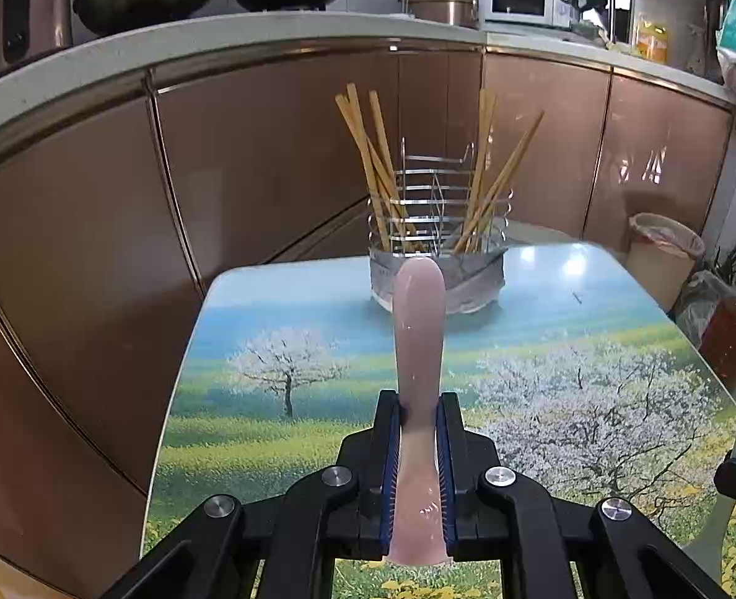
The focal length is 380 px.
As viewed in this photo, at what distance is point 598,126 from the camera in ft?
3.214

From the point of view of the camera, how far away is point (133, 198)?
1.187ft

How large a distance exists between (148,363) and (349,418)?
301mm

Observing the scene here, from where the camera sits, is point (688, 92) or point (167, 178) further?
point (688, 92)

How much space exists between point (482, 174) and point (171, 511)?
0.424 metres

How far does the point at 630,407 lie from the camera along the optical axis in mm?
286

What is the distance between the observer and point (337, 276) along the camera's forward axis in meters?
0.482

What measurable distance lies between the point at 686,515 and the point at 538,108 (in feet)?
4.097

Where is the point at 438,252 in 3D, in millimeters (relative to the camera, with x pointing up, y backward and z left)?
(47, -372, -70)

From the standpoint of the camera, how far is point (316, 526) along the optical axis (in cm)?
6.6

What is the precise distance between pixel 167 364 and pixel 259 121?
0.355m

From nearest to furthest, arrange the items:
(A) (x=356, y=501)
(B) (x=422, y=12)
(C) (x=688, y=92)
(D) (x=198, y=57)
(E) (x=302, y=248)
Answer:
(A) (x=356, y=501)
(D) (x=198, y=57)
(E) (x=302, y=248)
(C) (x=688, y=92)
(B) (x=422, y=12)

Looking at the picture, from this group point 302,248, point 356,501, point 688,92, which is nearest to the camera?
point 356,501

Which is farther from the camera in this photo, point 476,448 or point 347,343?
point 347,343

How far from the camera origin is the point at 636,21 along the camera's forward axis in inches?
38.94

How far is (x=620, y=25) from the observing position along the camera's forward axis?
1096mm

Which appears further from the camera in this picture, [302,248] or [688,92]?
[688,92]

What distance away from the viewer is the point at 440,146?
3.271 ft

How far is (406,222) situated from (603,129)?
1056mm

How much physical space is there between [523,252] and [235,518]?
51.9 centimetres

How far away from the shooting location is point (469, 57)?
983 millimetres

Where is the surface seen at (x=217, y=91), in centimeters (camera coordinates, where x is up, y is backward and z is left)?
(25.6, -40.1, 19.6)

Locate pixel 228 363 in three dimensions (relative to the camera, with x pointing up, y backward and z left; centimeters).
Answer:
(-6.5, -37.1, 14.5)
